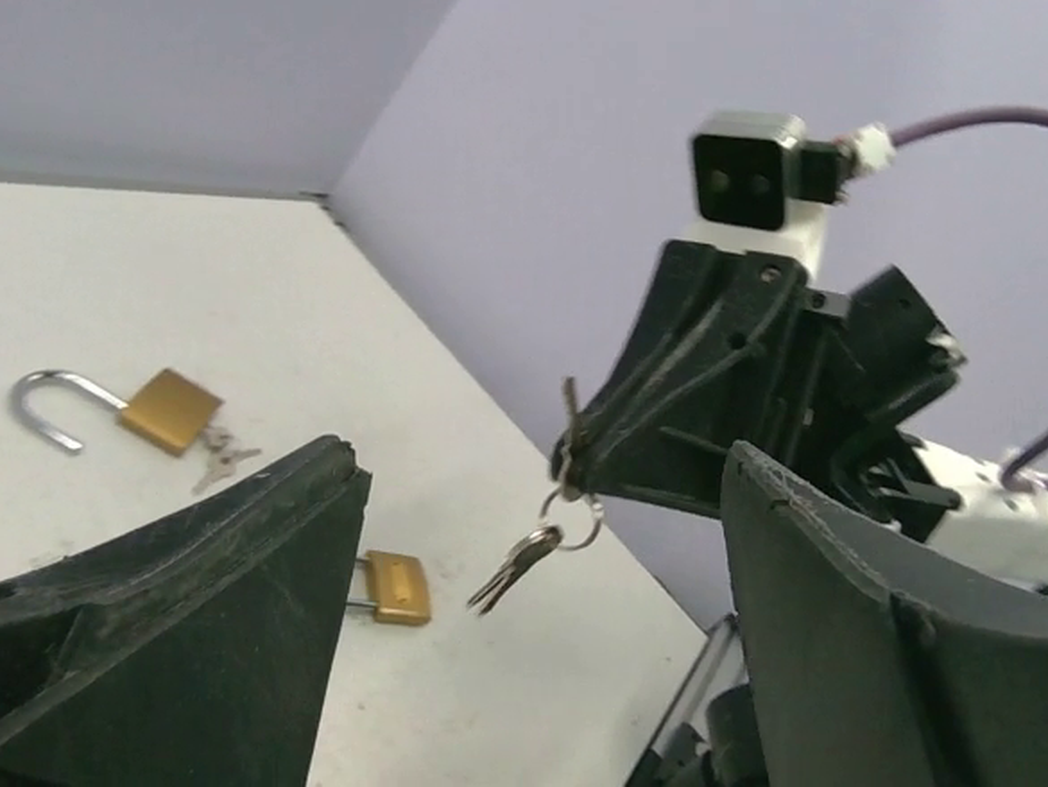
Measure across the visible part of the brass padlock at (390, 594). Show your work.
Physical size ~ 5.4 cm
Edge pixels: (387, 622), (397, 554)
Size in pixels = sqrt((397 - 387)**2 + (622 - 554)**2) = 69 px
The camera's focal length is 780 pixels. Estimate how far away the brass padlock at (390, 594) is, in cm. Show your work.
Distance = focal length * physical size / size in pixels = 780 * 5.4 / 69 = 61.0 cm
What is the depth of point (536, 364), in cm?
94.8
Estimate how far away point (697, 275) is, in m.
0.30
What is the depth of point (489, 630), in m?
0.64
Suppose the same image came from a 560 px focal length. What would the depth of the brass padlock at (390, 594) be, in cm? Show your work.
Distance = focal length * physical size / size in pixels = 560 * 5.4 / 69 = 43.8 cm
